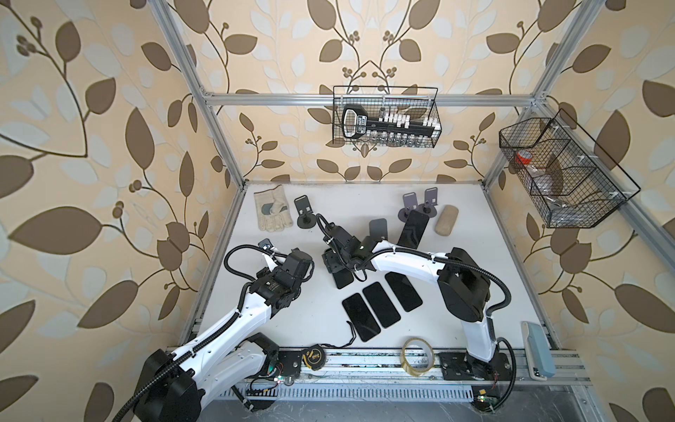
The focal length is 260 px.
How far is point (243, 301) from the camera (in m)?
0.529
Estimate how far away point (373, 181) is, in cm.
125.9
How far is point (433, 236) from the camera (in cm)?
105.2
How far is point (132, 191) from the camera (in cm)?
65.7
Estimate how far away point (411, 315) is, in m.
0.847
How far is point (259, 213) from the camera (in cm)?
110.8
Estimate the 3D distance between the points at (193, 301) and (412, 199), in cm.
90.5
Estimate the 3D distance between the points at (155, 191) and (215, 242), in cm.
39.3
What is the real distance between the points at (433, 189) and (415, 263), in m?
0.565
